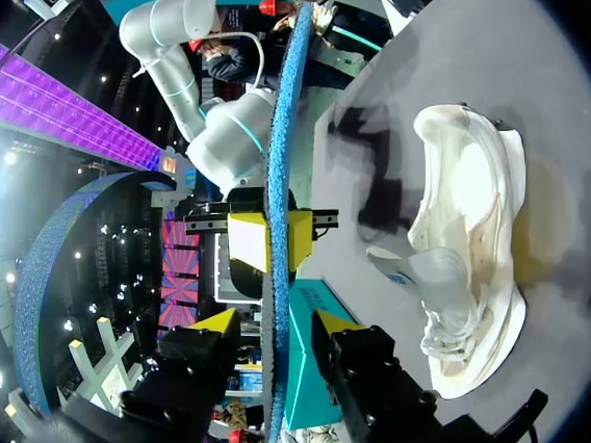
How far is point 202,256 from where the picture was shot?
6128mm

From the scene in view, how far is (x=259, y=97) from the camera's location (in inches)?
12.56

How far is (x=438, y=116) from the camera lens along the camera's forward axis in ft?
0.431

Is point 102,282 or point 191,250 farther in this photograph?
point 191,250

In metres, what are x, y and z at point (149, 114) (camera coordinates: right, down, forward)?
(-4.353, -3.303, 5.007)

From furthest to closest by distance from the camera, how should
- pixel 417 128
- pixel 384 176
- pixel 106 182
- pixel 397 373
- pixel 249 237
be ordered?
1. pixel 106 182
2. pixel 384 176
3. pixel 417 128
4. pixel 249 237
5. pixel 397 373

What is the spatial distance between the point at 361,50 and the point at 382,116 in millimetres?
1645

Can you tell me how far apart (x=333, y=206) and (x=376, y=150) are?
268mm

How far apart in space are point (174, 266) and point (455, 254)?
7044mm

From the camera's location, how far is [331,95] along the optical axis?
2690 mm

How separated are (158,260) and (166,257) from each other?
1.075ft

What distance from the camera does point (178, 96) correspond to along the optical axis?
410 mm

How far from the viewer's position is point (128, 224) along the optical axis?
189.71 inches

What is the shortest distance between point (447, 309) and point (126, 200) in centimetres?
649.4

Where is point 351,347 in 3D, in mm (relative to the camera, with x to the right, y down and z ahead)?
(20, 44, 66)

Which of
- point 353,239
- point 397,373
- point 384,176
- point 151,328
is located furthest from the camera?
point 151,328

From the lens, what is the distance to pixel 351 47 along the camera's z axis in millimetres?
1375

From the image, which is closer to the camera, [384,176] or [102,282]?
[384,176]

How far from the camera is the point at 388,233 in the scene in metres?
0.379

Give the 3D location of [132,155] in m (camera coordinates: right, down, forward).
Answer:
(-4.209, -1.791, 4.410)

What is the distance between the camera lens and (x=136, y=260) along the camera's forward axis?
16.866 ft

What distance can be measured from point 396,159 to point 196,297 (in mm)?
6956
